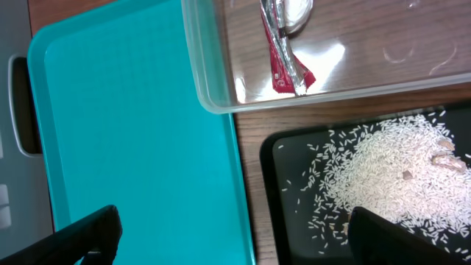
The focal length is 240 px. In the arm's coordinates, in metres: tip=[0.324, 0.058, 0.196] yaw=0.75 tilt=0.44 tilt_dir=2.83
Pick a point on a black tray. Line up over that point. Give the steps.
Black tray: pixel (285, 161)
Spot straight below the gripper: (270, 152)
Error right in the image ≈ 0.017 m
Error up in the image ≈ -0.011 m
Image right, in the arm's axes = (cos(yaw), sin(yaw)) = (cos(0.75), sin(0.75)) = (0.732, 0.682)
Image up, in the arm's axes = (-sin(yaw), cos(yaw)) = (-0.682, 0.732)
Move = error right · image right + error up · image up = 0.017 · (0.732, 0.682) + (-0.011) · (-0.682, 0.732) = (0.020, 0.004) m
Goal = tip + move = (0.324, 0.058) + (0.020, 0.004) = (0.344, 0.062) m
Length of the move = √(0.020² + 0.004²) = 0.02040 m
Lined up to begin with (within 0.02 m)? 0.02040 ≥ 0.02, so no
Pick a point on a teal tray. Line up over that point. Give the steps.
Teal tray: pixel (141, 153)
Spot straight below the gripper: (270, 152)
Error right in the image ≈ -0.180 m
Error up in the image ≈ -0.009 m
Image right, in the arm's axes = (cos(yaw), sin(yaw)) = (cos(0.75), sin(0.75)) = (0.732, 0.682)
Image up, in the arm's axes = (-sin(yaw), cos(yaw)) = (-0.682, 0.732)
Move = error right · image right + error up · image up = -0.180 · (0.732, 0.682) + (-0.009) · (-0.682, 0.732) = (-0.126, -0.129) m
Goal = tip + move = (0.324, 0.058) + (-0.126, -0.129) = (0.198, -0.071) m
Length of the move = √((-0.126)² + (-0.129)²) = 0.180 m
Lined up to begin with (within 0.02 m)? 0.180 ≥ 0.02, so no
